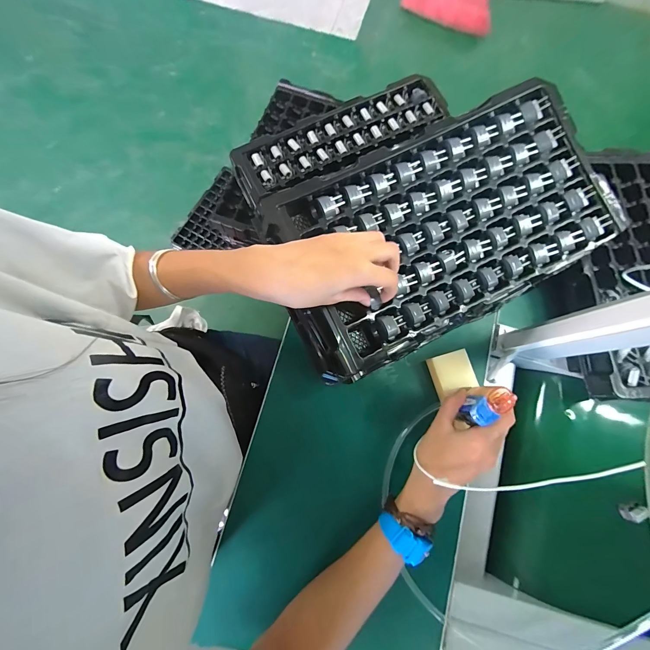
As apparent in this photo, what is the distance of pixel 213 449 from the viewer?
0.354m

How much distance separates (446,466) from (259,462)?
23.9cm

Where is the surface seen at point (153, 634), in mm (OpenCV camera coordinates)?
(-122, 220, 220)

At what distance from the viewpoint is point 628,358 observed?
0.387 meters

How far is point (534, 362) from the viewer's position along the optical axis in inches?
17.98

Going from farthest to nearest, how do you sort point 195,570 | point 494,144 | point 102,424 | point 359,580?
point 494,144
point 359,580
point 195,570
point 102,424

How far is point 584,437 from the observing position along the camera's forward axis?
479 millimetres

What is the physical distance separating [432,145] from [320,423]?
379 millimetres

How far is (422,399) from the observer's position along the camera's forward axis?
42.9cm

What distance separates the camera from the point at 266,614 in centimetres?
33.2

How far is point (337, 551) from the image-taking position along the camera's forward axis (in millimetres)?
355

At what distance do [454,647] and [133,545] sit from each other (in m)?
0.410

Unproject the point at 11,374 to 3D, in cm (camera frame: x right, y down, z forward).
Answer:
(-17.2, 2.7, 16.9)

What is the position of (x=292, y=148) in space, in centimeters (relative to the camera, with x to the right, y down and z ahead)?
(-5.3, -29.0, 50.6)

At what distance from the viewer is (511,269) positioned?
1.163 ft

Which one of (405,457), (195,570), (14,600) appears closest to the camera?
(14,600)

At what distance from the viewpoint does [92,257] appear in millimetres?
276

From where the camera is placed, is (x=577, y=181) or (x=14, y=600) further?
(x=577, y=181)

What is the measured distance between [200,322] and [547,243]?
53.4cm

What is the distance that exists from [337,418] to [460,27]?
2.109 meters

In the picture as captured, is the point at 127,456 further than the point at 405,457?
No

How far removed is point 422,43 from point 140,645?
2.233 meters

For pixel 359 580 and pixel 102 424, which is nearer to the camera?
pixel 102 424
